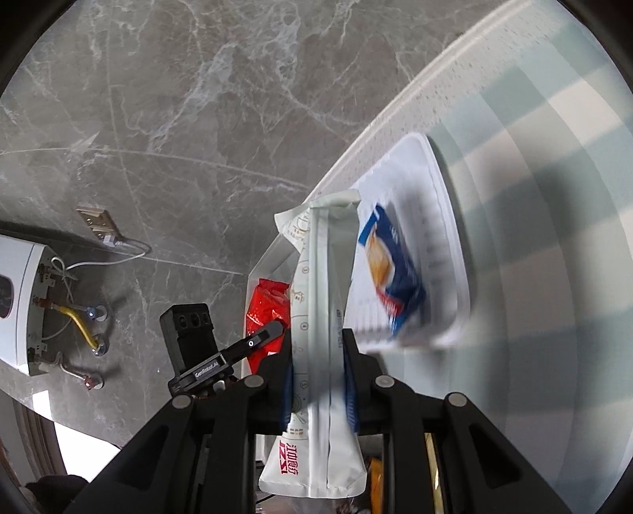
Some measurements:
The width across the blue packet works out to 1.5 inches.
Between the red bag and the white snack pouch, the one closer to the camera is the white snack pouch.
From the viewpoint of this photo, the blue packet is 7.5 inches away.
